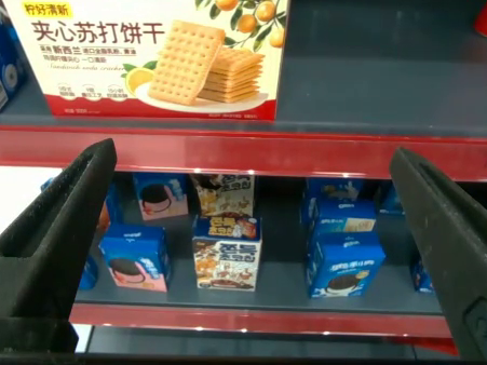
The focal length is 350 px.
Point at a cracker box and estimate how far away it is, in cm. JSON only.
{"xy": [228, 235], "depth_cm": 56.6}
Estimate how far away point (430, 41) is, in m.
0.438
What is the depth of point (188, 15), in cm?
25.3
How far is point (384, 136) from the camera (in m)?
0.315
